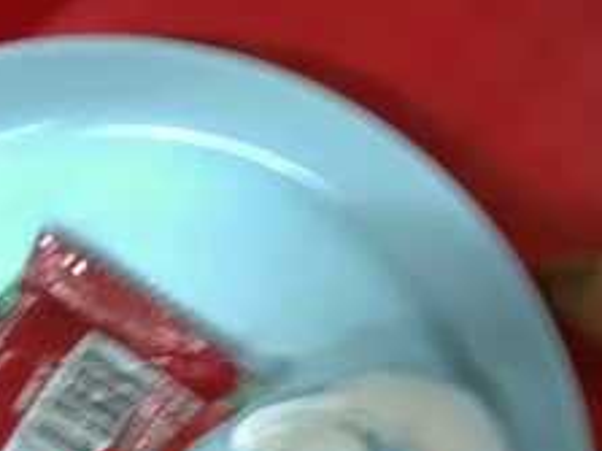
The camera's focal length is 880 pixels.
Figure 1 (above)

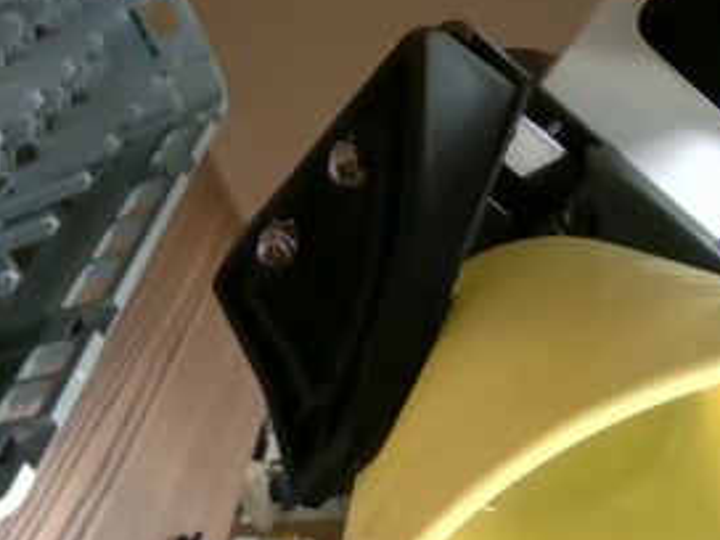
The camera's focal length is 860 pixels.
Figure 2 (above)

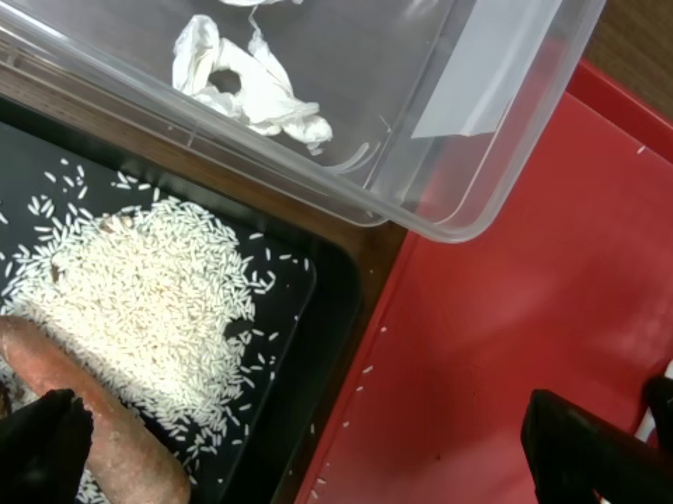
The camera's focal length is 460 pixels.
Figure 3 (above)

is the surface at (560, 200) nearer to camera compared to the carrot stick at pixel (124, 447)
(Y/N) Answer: N
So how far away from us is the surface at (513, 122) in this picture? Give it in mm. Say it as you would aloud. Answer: one hundred sixty-nine millimetres
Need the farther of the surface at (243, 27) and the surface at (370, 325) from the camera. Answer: the surface at (370, 325)
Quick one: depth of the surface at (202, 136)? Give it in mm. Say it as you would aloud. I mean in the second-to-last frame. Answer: six hundred sixty-two millimetres
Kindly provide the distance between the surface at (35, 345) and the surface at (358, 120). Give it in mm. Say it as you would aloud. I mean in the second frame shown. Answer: three hundred fifty millimetres
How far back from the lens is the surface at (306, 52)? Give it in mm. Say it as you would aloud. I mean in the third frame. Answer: two hundred thirty-four millimetres
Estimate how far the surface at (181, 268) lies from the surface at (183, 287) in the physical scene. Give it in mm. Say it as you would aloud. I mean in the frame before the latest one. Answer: seventeen millimetres
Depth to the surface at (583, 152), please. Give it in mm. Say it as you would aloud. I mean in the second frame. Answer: one hundred sixty-two millimetres
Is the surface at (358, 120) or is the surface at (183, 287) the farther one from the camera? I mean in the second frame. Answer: the surface at (183, 287)
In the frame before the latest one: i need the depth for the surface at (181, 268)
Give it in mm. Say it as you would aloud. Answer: seven hundred sixty-two millimetres
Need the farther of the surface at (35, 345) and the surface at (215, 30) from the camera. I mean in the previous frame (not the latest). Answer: the surface at (215, 30)
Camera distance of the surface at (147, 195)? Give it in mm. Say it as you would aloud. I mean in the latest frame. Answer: two hundred twenty millimetres
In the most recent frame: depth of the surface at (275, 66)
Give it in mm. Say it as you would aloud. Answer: two hundred twelve millimetres
